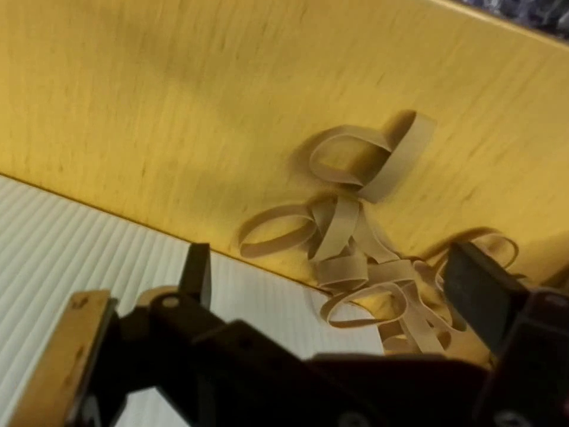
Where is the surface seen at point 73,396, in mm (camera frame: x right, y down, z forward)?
(-39, 34, 78)

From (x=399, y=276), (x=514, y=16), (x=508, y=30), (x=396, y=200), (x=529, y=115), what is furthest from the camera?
(x=514, y=16)

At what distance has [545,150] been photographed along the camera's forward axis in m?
0.238

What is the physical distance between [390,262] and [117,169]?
0.177 metres

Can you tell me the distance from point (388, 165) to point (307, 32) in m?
0.082

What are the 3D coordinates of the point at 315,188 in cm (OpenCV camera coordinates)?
(1.7, -1.4, 25.5)

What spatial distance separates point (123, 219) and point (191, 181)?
0.181ft

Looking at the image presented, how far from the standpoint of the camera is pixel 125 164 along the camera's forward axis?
0.811 feet

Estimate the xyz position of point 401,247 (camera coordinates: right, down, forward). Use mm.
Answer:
(73, 21, 279)

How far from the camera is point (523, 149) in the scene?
0.238 metres

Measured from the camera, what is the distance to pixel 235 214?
26.7 centimetres

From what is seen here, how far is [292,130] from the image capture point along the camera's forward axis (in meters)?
0.233

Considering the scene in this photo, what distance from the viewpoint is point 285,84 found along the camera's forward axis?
219mm

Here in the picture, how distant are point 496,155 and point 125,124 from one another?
200 millimetres

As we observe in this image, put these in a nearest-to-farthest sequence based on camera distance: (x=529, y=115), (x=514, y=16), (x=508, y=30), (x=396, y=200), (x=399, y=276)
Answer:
(x=508, y=30)
(x=529, y=115)
(x=396, y=200)
(x=399, y=276)
(x=514, y=16)

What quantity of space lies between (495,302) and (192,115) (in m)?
0.167

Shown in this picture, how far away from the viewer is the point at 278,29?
204mm

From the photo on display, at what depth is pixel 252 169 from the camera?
0.814 ft

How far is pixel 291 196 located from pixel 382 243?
64 millimetres

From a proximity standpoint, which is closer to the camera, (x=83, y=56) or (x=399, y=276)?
(x=83, y=56)

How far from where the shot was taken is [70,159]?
0.808 feet

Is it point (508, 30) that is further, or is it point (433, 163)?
point (433, 163)

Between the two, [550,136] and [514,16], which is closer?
[550,136]
